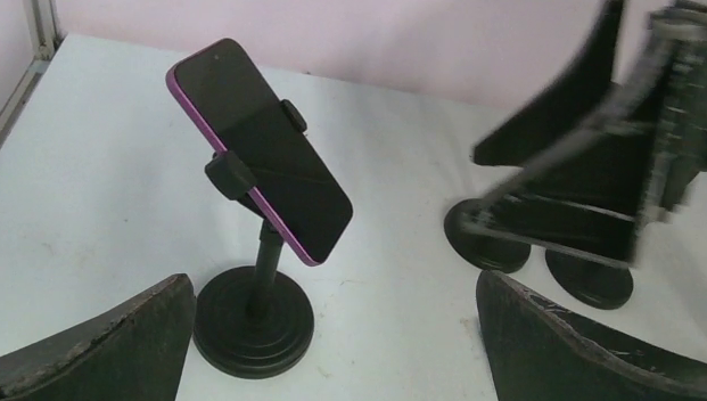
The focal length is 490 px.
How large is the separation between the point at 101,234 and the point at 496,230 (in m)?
0.397

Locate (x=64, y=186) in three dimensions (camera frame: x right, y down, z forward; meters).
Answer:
(-0.304, -0.015, 0.503)

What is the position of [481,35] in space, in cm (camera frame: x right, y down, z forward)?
(20.0, -25.8, 78.7)

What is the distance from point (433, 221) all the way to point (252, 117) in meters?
0.363

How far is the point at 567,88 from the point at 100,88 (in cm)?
57.0

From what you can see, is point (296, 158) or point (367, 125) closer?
point (296, 158)

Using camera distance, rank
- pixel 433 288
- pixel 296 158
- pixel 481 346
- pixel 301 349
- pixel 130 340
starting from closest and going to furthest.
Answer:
pixel 130 340 < pixel 296 158 < pixel 301 349 < pixel 481 346 < pixel 433 288

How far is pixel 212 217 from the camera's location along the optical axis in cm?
52.9

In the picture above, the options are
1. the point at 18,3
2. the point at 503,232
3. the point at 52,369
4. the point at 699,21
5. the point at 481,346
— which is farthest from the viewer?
the point at 18,3

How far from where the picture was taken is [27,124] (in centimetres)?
55.1

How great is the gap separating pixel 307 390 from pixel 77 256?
250 millimetres

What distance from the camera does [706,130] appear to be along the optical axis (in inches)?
8.62

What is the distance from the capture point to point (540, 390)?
101mm

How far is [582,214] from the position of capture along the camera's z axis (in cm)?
22.4

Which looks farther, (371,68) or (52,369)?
(371,68)

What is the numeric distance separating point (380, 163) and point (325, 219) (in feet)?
1.168

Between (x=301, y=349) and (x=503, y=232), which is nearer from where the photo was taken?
(x=503, y=232)

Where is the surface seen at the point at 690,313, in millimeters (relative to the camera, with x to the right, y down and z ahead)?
(431, 145, 627)

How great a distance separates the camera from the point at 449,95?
2.810 ft

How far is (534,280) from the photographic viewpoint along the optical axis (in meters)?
0.594

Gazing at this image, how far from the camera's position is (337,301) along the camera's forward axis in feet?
1.624

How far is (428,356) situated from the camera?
0.479 m

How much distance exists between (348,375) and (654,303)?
427 mm
